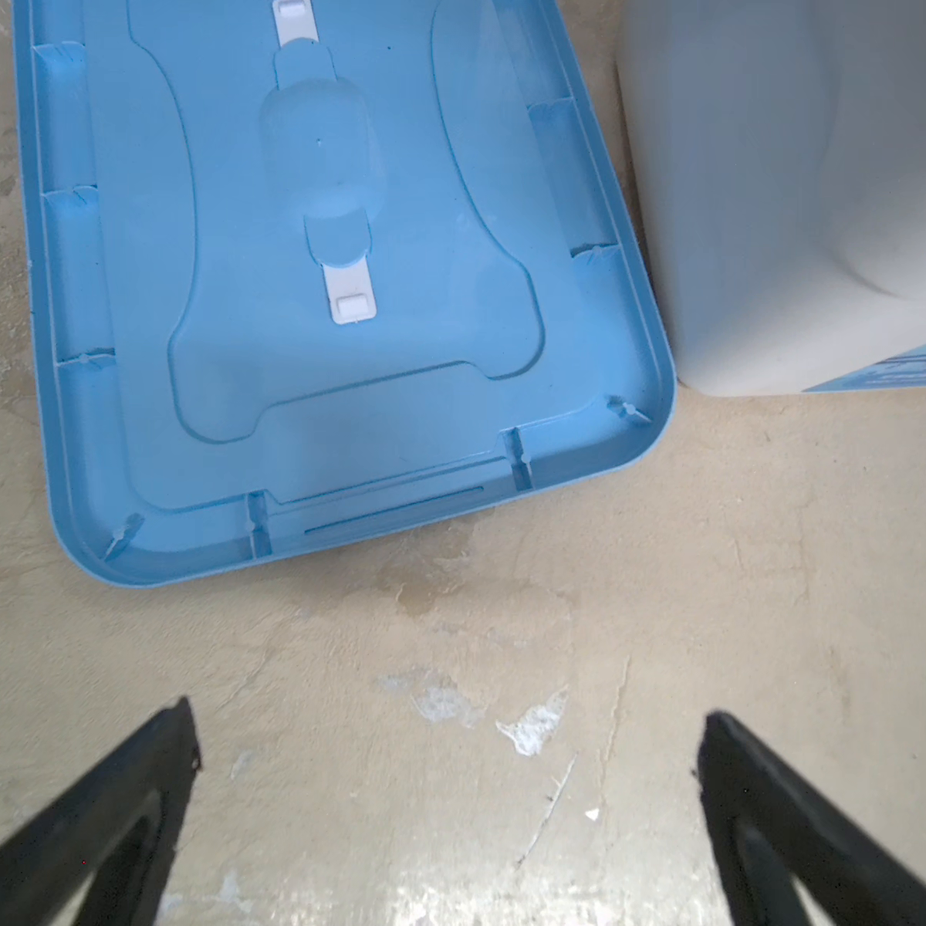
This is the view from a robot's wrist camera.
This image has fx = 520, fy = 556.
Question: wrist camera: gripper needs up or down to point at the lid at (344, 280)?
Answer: Looks like up.

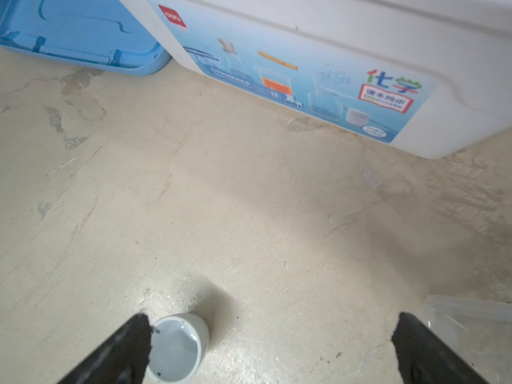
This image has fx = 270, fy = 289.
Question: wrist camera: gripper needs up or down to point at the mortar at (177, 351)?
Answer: Looks like down.

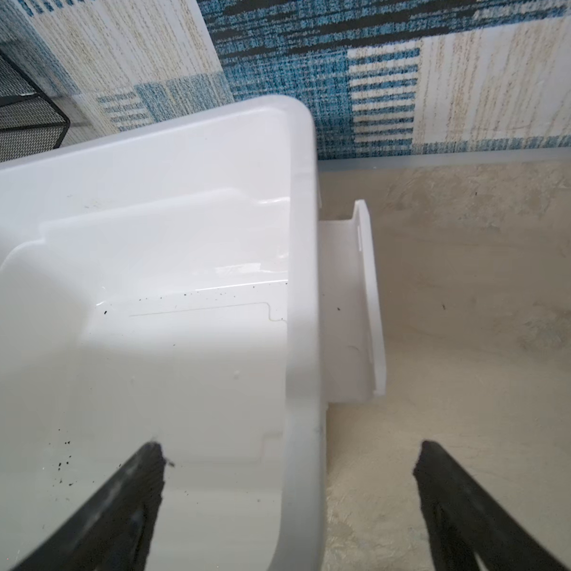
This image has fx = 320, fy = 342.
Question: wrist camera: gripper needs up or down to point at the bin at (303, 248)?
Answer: Looks like up.

